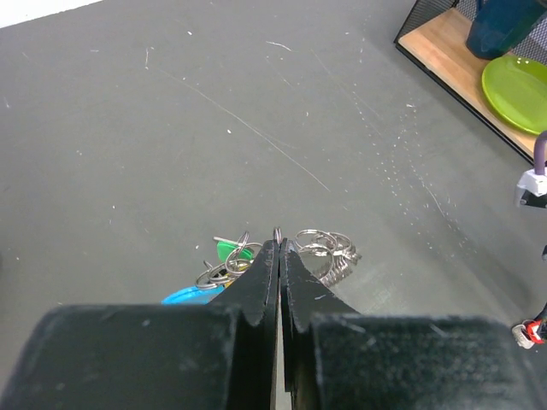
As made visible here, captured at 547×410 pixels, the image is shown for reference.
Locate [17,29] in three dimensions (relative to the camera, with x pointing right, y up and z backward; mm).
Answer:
(-364, 246, -463)

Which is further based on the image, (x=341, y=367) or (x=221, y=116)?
(x=221, y=116)

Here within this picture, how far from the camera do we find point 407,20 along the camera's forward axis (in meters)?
0.507

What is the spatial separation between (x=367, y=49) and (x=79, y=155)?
0.452 metres

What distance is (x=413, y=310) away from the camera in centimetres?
37.5

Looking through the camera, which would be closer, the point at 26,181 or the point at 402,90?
the point at 26,181

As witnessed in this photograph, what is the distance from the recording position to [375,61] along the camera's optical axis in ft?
1.726

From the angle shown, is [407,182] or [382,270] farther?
[407,182]

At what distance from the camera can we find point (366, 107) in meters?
0.486

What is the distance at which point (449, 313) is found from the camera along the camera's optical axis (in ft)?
1.244

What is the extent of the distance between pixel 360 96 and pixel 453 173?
0.172 metres

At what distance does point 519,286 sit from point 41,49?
69.7cm

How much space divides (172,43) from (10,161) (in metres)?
0.265

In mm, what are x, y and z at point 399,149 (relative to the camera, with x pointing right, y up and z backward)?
(169, 79, -463)

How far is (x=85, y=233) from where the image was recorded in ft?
1.190

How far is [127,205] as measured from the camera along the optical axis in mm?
382

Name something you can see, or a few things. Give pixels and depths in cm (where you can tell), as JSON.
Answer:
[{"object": "green-headed key", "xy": [228, 250], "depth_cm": 37.6}, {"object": "blue-headed key", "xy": [190, 296]}]

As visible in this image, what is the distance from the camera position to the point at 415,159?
1.508 ft
